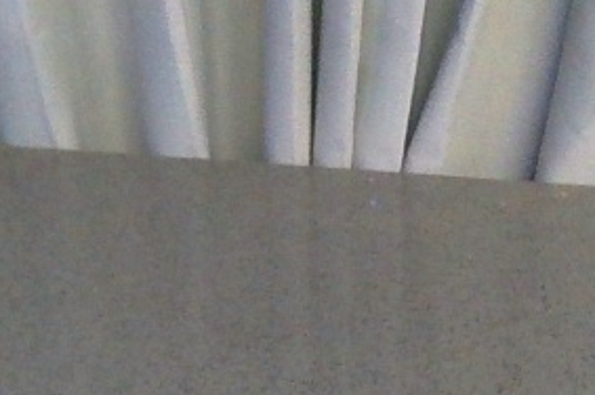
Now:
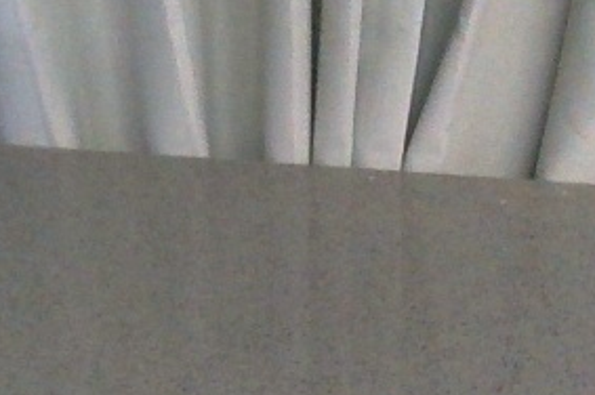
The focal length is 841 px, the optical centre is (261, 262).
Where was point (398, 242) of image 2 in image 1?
[398, 244]
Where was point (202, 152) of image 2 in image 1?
[202, 153]
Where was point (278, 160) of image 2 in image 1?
[278, 162]
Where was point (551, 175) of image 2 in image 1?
[551, 177]
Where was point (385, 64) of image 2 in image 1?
[385, 66]
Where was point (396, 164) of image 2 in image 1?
[396, 166]
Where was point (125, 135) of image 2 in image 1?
[125, 137]
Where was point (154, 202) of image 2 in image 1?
[154, 204]
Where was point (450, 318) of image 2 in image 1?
[451, 319]
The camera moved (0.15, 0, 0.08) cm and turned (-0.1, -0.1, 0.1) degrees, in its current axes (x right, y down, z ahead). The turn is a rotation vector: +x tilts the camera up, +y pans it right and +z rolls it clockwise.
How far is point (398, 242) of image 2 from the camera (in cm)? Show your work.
Match in image 1: (398, 244)
Lens distortion: small
Corrected for the turn = (398, 244) rotated by (0.1, 0.1, -0.1) degrees = (399, 242)
Shift in x = 399 - 398 = 1 px, too small to triangulate
Depth ≈ 58.4 cm
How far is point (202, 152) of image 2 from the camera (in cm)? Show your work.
Match in image 1: (202, 153)
Lens distortion: small
Corrected for the turn = (202, 153) rotated by (0.1, 0.1, -0.1) degrees = (203, 152)
Shift in x = 203 - 202 = 1 px, too small to triangulate
Depth ≈ 71.3 cm
